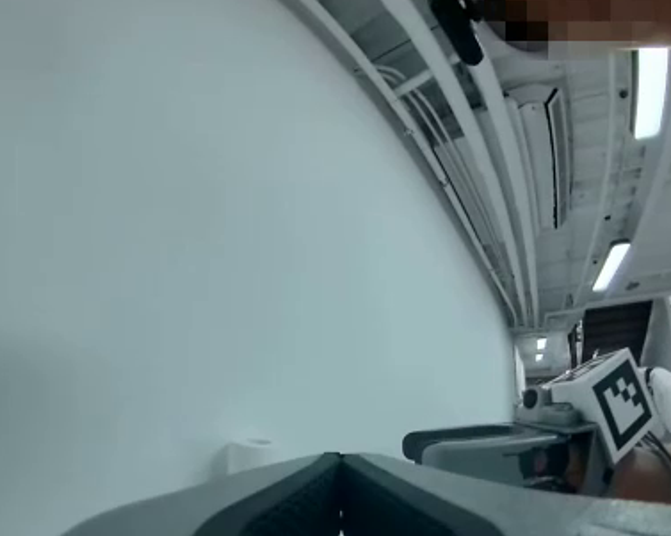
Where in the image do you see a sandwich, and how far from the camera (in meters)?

Not in frame

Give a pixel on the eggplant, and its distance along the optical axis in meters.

Not visible

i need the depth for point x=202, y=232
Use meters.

Around 0.43 metres

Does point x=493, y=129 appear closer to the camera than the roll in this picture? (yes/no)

No

